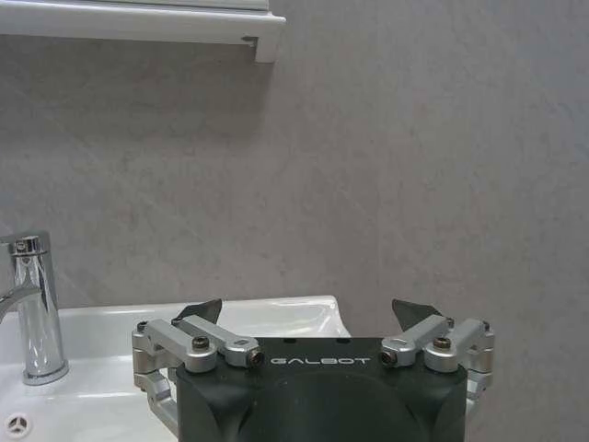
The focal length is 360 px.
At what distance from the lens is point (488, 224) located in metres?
0.61

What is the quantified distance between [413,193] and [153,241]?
41.8 centimetres

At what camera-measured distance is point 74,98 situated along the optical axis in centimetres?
49.9

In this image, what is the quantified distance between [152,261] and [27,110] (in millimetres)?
269

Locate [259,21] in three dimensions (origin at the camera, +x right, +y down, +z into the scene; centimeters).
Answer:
(-3.4, -24.0, 42.0)

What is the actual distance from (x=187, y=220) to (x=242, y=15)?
28.6 centimetres

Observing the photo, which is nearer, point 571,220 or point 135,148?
point 135,148

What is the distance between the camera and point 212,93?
1.724 feet

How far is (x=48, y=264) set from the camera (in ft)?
1.45

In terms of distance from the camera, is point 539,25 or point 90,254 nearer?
point 90,254

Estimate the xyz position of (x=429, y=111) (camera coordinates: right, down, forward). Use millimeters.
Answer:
(229, -183, 577)

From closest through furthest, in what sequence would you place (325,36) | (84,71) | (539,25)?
(84,71) < (325,36) < (539,25)

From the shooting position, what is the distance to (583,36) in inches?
23.82

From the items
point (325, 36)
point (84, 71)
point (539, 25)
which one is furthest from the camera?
point (539, 25)

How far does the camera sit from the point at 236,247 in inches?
21.70

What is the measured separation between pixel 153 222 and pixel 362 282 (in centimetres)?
34.1

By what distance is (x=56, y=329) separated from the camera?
457mm

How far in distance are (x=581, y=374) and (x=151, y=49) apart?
36.36 inches

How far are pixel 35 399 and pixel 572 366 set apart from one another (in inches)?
33.87

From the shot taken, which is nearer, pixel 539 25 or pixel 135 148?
pixel 135 148

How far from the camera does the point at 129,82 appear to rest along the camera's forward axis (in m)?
0.51

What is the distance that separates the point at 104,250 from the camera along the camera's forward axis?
52.4cm

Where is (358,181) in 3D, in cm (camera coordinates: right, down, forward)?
(11.2, -6.8, 57.1)
